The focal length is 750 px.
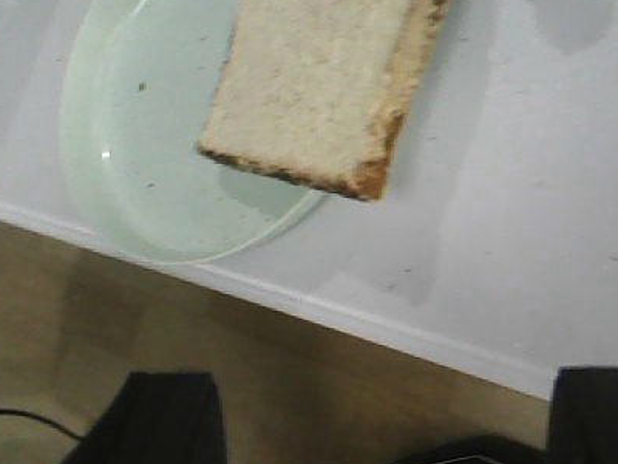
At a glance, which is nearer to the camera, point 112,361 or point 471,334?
point 471,334

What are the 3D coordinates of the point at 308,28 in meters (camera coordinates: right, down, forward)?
(0.000, -0.084, 0.312)

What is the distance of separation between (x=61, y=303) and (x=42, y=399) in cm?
19.3

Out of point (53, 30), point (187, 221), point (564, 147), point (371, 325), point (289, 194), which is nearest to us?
point (564, 147)

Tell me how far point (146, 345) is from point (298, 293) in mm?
1234

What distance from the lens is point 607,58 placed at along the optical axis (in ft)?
0.854

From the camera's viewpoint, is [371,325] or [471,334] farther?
[371,325]

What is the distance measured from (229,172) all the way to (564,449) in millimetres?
251

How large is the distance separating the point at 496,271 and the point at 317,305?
0.075 m

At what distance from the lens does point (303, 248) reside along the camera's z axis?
1.018 ft

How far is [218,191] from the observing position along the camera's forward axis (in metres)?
0.336

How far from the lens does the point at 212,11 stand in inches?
14.29

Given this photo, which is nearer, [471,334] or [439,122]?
[471,334]

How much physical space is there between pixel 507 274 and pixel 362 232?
6.2cm

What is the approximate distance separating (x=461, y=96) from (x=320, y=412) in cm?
104.1

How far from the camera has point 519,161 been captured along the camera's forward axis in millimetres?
269

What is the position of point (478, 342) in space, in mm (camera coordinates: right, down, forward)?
(60, 39, 264)

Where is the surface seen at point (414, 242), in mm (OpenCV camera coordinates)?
(40, 4, 284)

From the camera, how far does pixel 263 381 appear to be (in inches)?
52.73

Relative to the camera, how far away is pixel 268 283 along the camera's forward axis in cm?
31.7

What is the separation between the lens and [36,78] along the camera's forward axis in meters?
0.428

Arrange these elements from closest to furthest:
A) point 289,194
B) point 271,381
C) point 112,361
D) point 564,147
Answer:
point 564,147 < point 289,194 < point 271,381 < point 112,361

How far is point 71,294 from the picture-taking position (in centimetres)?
161.8
